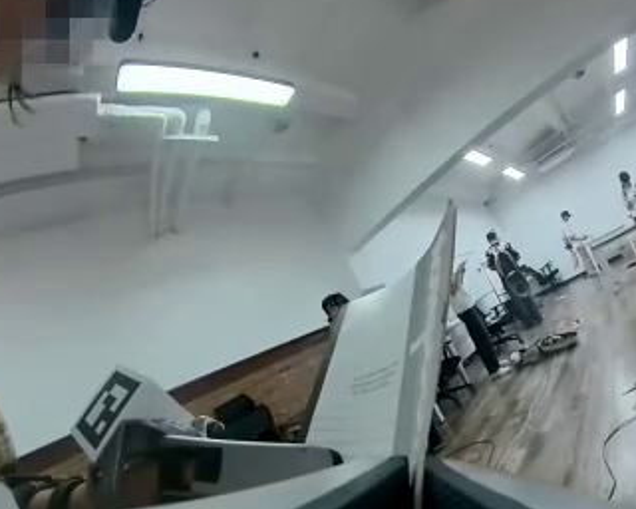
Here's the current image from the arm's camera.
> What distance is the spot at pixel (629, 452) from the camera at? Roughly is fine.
2 ft.
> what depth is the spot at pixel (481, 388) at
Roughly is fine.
8 ft.
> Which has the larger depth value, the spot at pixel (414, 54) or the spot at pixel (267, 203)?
The spot at pixel (267, 203).
